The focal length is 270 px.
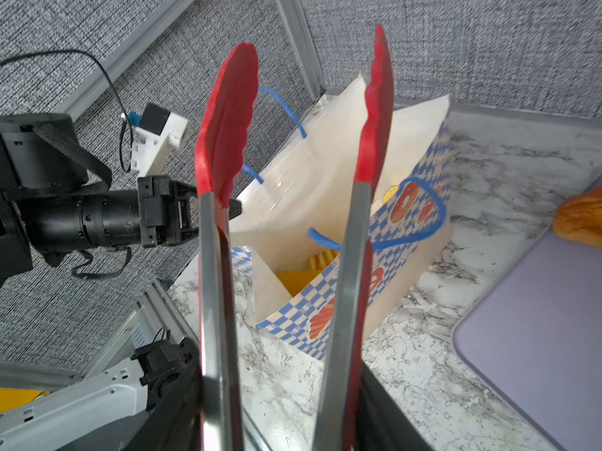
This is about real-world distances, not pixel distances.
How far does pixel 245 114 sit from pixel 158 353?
444 millimetres

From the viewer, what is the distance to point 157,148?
282 millimetres

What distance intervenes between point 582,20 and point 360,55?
0.405 metres

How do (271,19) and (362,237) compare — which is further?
(271,19)

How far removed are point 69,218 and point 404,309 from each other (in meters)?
0.469

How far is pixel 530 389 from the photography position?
14.01 inches

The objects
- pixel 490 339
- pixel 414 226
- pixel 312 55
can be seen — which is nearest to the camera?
pixel 414 226

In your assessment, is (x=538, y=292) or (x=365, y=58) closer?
(x=538, y=292)

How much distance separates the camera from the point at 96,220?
0.821 feet

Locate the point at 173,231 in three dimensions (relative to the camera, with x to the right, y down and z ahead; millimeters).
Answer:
(-137, 6, 274)

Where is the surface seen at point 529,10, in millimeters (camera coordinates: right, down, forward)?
(365, -322, 457)

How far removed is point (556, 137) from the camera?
502 millimetres

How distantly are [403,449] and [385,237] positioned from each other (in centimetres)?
25.0

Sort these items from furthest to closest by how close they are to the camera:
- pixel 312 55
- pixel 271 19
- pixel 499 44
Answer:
pixel 312 55 → pixel 271 19 → pixel 499 44

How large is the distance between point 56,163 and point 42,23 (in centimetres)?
39.3

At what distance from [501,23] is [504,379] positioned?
0.534m

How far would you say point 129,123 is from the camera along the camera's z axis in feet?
0.935

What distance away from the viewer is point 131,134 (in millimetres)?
288

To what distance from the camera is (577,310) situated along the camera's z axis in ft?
1.238

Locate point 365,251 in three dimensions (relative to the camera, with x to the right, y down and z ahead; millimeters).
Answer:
(21, 8, 89)

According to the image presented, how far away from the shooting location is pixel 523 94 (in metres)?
0.552

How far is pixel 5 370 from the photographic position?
530 mm
